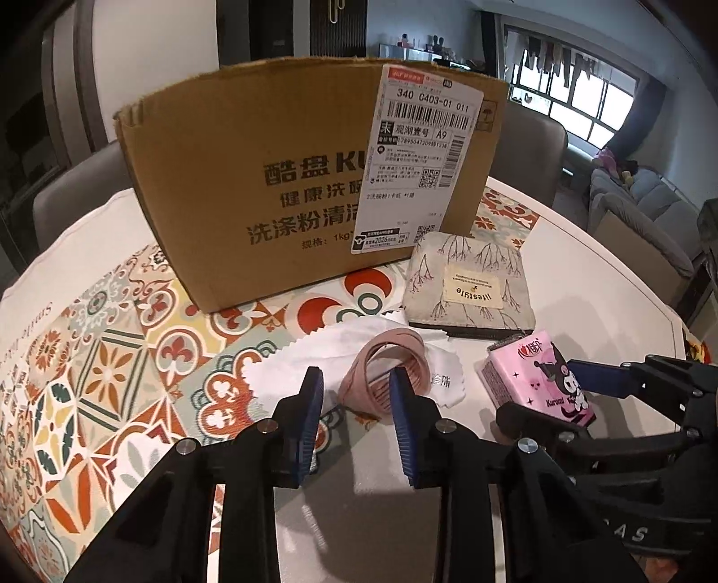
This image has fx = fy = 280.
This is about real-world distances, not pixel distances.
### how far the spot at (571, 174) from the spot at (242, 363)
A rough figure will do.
Approximately 397 cm.

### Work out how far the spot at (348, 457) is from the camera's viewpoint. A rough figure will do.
Approximately 12 cm.

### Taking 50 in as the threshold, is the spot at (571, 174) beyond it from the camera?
Yes.

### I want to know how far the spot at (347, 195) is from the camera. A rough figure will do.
Approximately 15 cm.

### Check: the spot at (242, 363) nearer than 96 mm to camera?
No.

